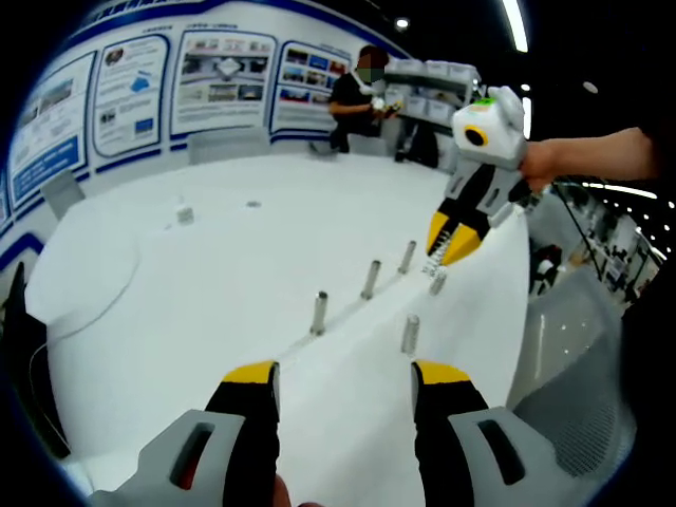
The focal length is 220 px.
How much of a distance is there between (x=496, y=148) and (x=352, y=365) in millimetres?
261

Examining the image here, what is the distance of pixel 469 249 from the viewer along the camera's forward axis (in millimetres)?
196

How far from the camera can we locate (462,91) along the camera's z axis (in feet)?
5.695

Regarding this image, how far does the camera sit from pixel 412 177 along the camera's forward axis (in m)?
1.087

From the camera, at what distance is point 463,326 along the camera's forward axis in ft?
0.903

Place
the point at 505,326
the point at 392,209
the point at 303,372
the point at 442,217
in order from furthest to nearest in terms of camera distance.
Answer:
the point at 392,209, the point at 505,326, the point at 442,217, the point at 303,372

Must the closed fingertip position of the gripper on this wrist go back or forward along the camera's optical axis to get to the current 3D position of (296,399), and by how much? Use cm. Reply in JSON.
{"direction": "forward", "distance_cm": 5.6}

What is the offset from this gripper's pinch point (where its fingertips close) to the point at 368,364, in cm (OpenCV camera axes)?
(2.4, 5.2, 9.9)

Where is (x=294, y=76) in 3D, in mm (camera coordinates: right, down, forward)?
(-488, -1871, 1703)

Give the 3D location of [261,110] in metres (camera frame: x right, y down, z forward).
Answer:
(-0.785, -1.452, 1.743)

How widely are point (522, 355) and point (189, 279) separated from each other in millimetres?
530

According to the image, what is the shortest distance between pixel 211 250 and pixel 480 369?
0.426 meters

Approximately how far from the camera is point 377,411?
17.2 centimetres

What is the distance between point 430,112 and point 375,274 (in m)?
2.639

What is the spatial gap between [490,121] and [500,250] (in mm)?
512

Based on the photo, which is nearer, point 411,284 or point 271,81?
point 411,284

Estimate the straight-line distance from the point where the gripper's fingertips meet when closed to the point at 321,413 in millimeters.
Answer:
94

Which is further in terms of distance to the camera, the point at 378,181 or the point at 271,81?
the point at 271,81

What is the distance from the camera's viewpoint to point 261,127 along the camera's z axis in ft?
3.028

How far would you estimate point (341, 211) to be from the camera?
52.8 centimetres

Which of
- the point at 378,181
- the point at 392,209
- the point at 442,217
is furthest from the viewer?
the point at 378,181

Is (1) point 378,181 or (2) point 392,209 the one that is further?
(1) point 378,181

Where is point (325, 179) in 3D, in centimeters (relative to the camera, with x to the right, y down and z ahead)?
(-5.5, -28.0, 75.0)

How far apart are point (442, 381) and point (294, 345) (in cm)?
17.3

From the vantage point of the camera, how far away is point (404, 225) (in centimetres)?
52.6

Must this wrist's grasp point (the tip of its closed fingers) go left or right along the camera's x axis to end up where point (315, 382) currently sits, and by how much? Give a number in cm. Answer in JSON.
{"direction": "left", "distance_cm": 2.9}

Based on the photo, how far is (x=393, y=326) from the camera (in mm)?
262
